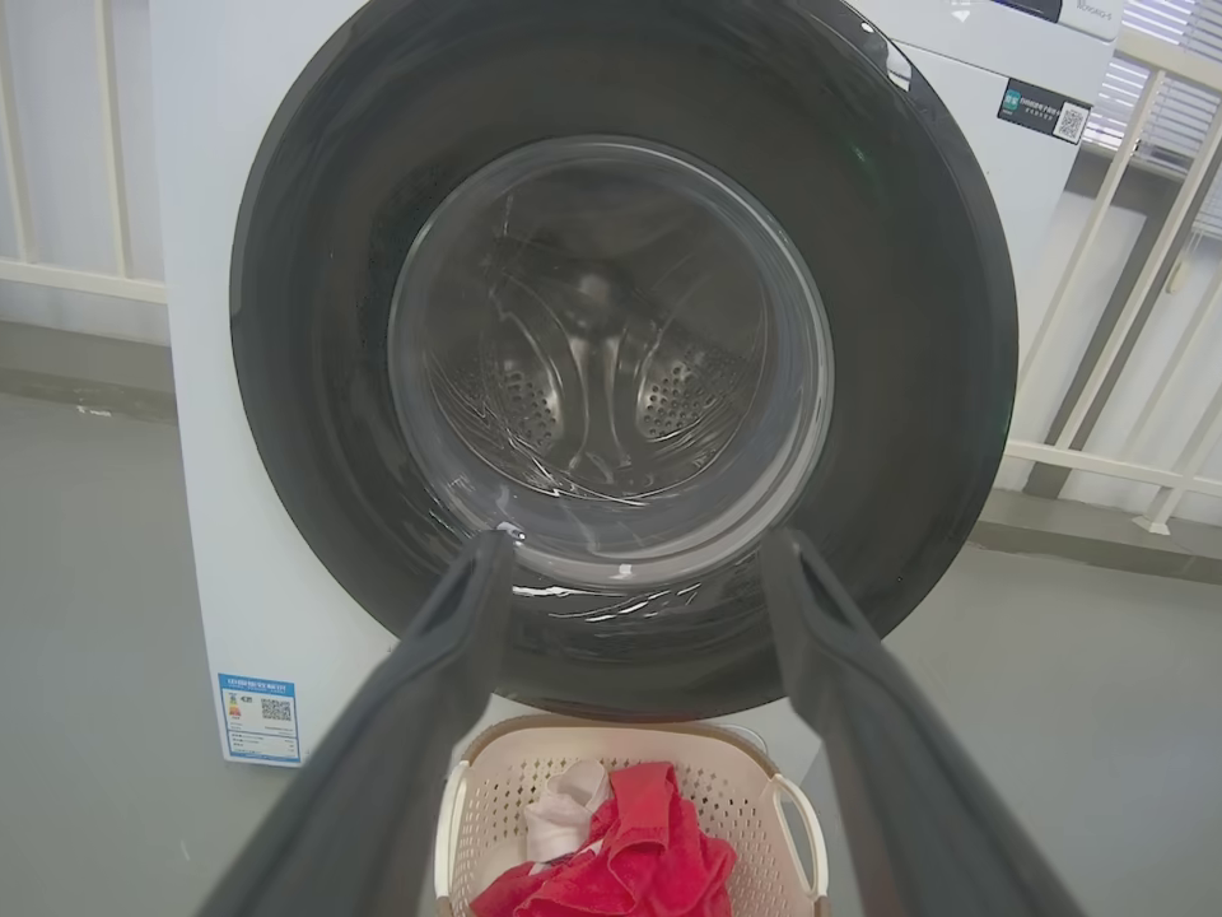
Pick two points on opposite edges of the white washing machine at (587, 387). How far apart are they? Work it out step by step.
Real span ≈ 56.0 cm
Edge pixels: (177, 387), (1012, 387)
Span in the image = 1012 − 177 = 835 px
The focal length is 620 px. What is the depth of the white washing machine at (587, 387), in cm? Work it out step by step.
Distance = focal length × real span / span in the image = 620 × 56.0 / 835 = 41.6 cm
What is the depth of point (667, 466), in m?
0.526
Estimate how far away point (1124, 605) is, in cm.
138.8
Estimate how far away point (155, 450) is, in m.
1.153
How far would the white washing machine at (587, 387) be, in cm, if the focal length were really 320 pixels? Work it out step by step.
Distance = focal length × real span / span in the image = 320 × 56.0 / 835 = 21.5 cm
